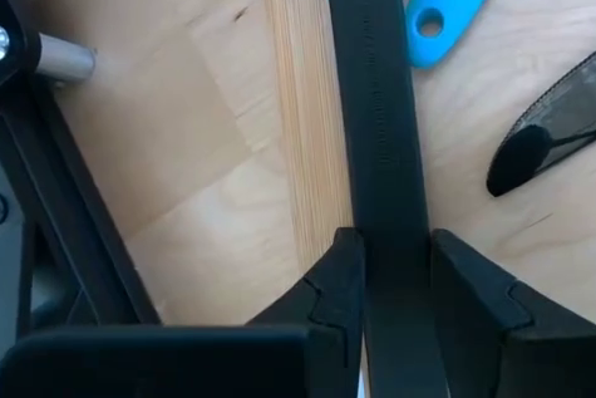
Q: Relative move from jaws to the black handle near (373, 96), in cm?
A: Left 0.6cm; up 4.0cm; forward 0.2cm
